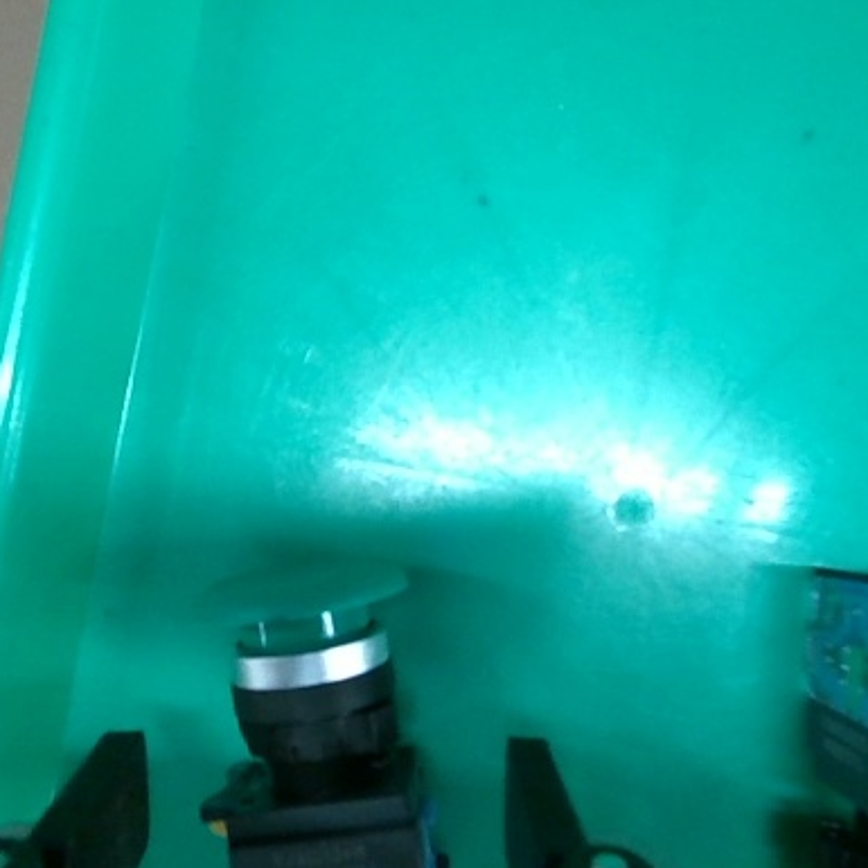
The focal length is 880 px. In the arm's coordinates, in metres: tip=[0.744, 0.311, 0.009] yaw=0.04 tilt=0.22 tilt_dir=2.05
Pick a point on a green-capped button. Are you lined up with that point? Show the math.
Green-capped button: at (314, 693)
Spot straight below the gripper: (331, 779)
Gap right in the image: about 0.000 m
Gap up in the image: about 0.020 m
Image right, in the arm's axes = (cos(yaw), sin(yaw)) = (cos(0.04), sin(0.04)) = (0.999, 0.040)
Image up, in the arm's axes = (-sin(yaw), cos(yaw)) = (-0.040, 0.999)
Move = gap right * image right + gap up * image up = 0.000 * (0.999, 0.040) + 0.020 * (-0.040, 0.999) = (-0.001, 0.020) m
Target = tip + move = (0.744, 0.311) + (-0.001, 0.020) = (0.743, 0.331) m
Distance to move = sqrt((-0.001)^2 + 0.020^2) = 0.02002 m
Lined up (within 0.02 m)? 0.02002 >= 0.02, so no
